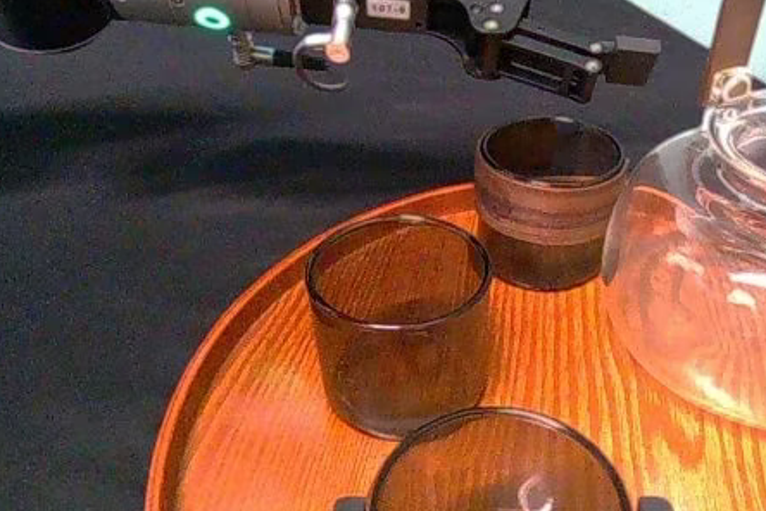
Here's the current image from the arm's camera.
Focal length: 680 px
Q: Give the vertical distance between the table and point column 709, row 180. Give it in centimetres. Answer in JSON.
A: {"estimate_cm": 8.4}
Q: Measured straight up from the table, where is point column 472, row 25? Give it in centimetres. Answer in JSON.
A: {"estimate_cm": 12.1}
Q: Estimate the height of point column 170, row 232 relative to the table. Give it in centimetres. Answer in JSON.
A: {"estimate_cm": 0.0}
